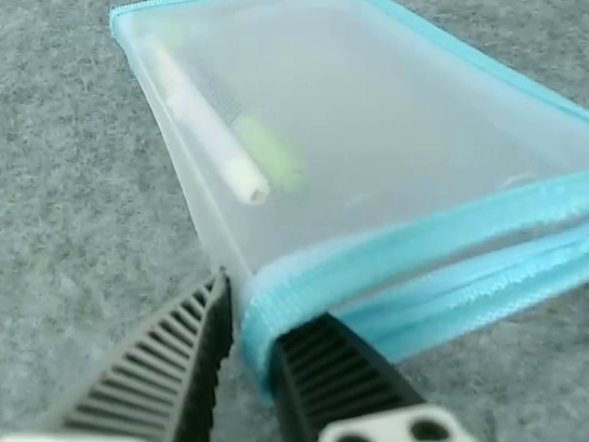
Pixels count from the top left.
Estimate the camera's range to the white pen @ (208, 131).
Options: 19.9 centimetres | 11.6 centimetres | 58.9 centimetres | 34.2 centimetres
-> 19.9 centimetres
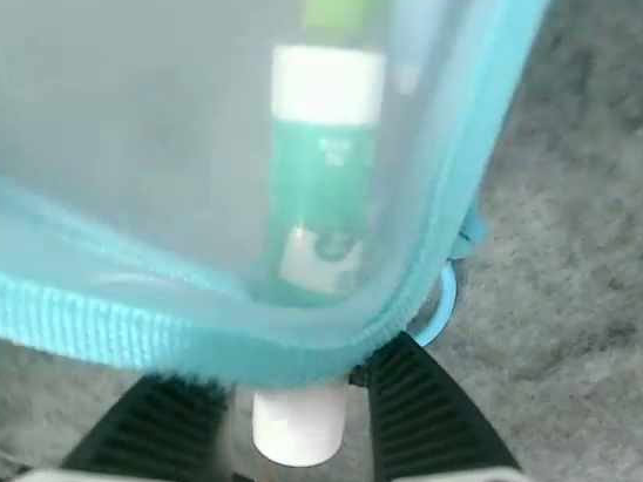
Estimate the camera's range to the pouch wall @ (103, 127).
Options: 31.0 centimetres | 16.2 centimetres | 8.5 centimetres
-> 16.2 centimetres
